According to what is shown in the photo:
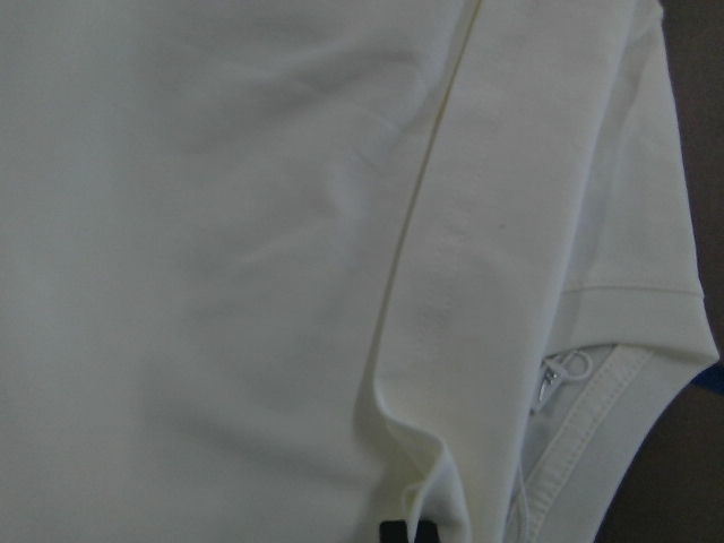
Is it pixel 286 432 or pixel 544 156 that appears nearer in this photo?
pixel 286 432

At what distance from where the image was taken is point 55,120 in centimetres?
18.8

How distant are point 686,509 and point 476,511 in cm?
7.5

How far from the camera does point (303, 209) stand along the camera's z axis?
0.185m

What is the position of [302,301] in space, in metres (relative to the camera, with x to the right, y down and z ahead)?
(-0.021, 0.011, 0.179)

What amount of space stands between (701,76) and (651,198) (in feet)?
0.190

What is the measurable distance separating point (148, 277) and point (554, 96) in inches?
6.43

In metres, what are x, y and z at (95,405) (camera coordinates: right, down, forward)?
(-0.087, 0.044, 0.169)

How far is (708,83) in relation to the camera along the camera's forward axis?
0.670ft

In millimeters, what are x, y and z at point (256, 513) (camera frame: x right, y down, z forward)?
(-34, 77, 166)

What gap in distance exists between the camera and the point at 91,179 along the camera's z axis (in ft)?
0.605

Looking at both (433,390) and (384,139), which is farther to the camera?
(384,139)

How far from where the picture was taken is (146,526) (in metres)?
0.164

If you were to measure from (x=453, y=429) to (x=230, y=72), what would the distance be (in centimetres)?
15.0

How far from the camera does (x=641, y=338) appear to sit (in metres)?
0.181

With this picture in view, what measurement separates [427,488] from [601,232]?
109 millimetres

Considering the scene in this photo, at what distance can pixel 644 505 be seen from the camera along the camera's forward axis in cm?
17.5

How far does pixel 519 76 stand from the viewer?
201mm

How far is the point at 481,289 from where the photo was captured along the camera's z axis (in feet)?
0.588

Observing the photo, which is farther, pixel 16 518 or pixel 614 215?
pixel 614 215

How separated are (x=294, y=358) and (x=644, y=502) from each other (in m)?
0.127
